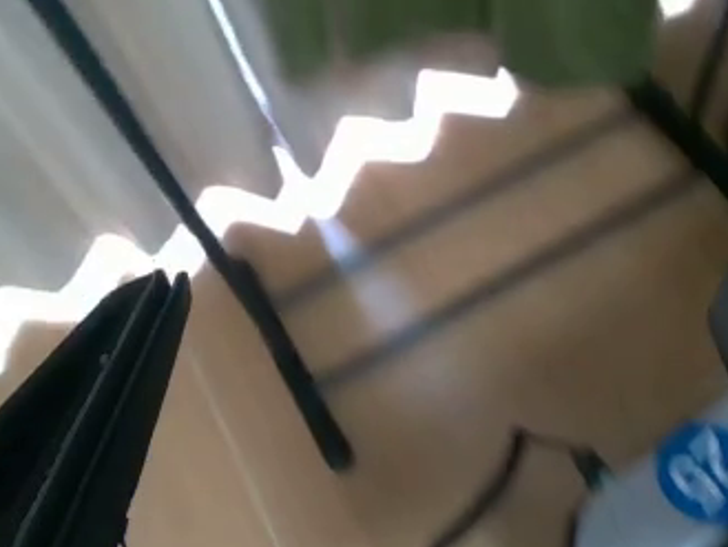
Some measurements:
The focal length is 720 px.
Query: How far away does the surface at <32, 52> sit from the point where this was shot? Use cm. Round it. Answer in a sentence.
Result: Measured from the camera, the surface at <32, 52> is 84 cm away.
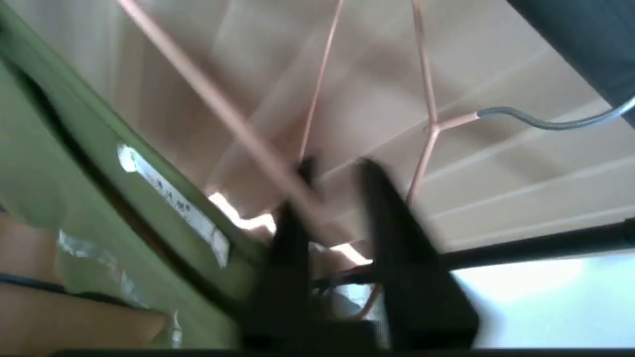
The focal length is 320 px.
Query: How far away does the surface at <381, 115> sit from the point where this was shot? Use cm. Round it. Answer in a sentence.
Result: Measured from the camera, the surface at <381, 115> is 54 cm away.
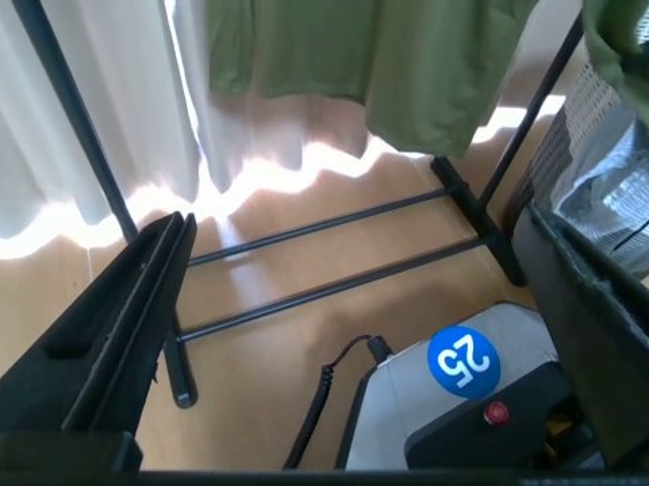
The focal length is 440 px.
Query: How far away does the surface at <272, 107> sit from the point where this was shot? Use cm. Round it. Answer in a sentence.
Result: Measured from the camera, the surface at <272, 107> is 89 cm away.
